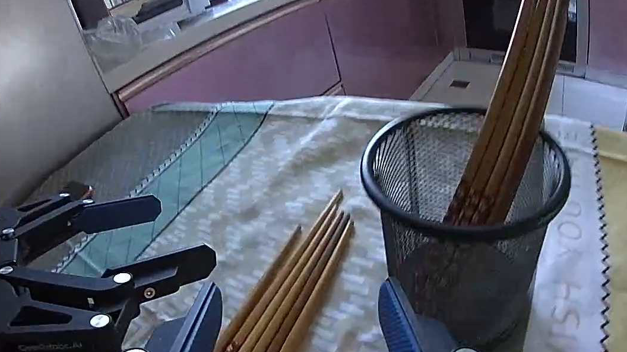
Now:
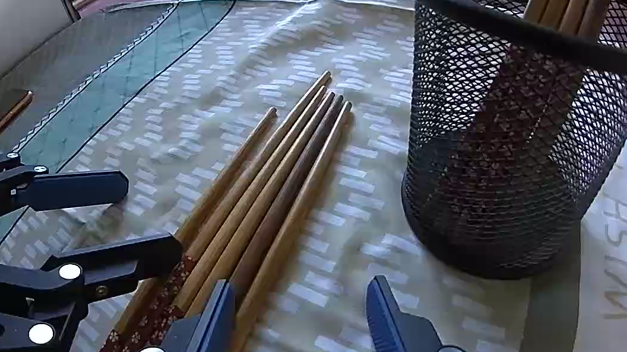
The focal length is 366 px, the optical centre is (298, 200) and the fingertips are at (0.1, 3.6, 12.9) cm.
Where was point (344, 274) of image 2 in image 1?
out of view
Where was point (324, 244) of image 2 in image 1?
[330, 333]
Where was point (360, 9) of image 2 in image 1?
[369, 124]
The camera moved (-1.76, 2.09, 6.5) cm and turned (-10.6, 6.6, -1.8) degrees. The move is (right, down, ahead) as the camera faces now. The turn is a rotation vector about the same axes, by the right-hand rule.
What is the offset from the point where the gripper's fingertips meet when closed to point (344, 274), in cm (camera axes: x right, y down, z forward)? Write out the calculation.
Same point in image 1: out of view, so can't triangulate
Depth by eye ≈ 13.6 cm
Right of the camera = (x - centre x) · depth / focal length = (344 - 298) · 13.6 / 366 = 1.7 cm
Down from the camera = (y - centre y) · depth / focal length = (274 - 200) · 13.6 / 366 = 2.7 cm
Offset = (right, down, depth) - fingertips = (1.7, 2.7, 13.6) - (0.1, 3.6, 12.9) = (1.6, -0.9, 0.7) cm
Would closing now pinch that exact spot? maybe
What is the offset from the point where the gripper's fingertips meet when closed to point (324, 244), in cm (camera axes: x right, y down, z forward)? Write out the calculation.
Same point in image 1: (330, 333)
Lens distortion: small
With the camera's turn undone = (330, 333) rotated by (10.6, -6.6, 1.8) degrees = (284, 260)
Parallax in x = 284 - 324 = -40 px
Pixels from centre = 284 - 298 = -14 px
Depth = (focal length · move right - pixels from centre · move ahead) / parallax = (366 · (-1.76) - (-14) · 6.5) / (-40) = (-644.16 - (-91)) / (-40) = -553.16 / (-40) = 13.8 cm
Right of the camera = (x - centre x) · depth / focal length = (324 - 298) · 13.8 / 366 = 1.0 cm
Down from the camera = (y - centre y) · depth / focal length = (244 - 200) · 13.8 / 366 = 1.7 cm
Offset = (right, down, depth) - fingertips = (1.0, 1.7, 13.8) - (0.1, 3.6, 12.9) = (0.9, -1.9, 0.9) cm
Would closing now pinch that exact spot? maybe
